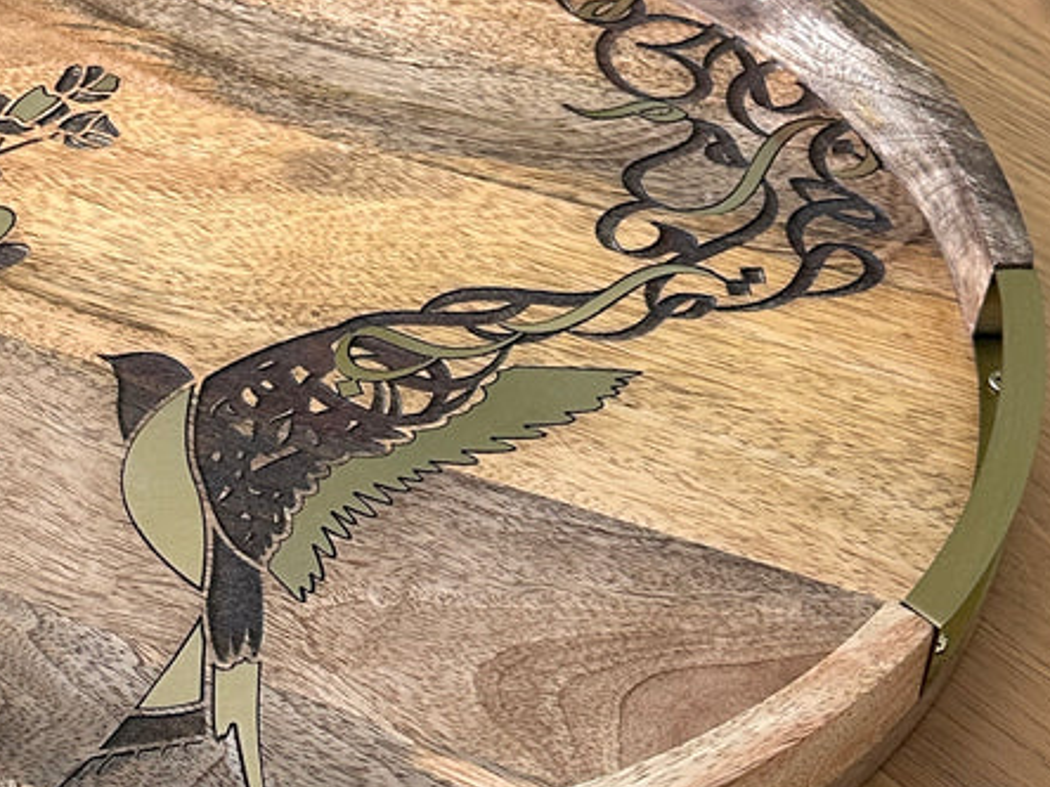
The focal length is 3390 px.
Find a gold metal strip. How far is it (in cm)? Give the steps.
Location: (994, 462)
Opposite edges: (932, 679), (1032, 268)
Size in pixels = sqrt((1032 - 932)**2 + (679 - 268)**2) = 423 px
Real size ~ 10.9 cm
Distance from the camera = focal length * real size / size in pixels = 3390 * 10.9 / 423 = 87.4 cm
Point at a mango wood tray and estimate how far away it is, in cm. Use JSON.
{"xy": [313, 398], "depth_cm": 91.2}
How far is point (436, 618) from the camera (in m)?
0.86
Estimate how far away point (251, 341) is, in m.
0.93
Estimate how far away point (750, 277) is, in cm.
94.9
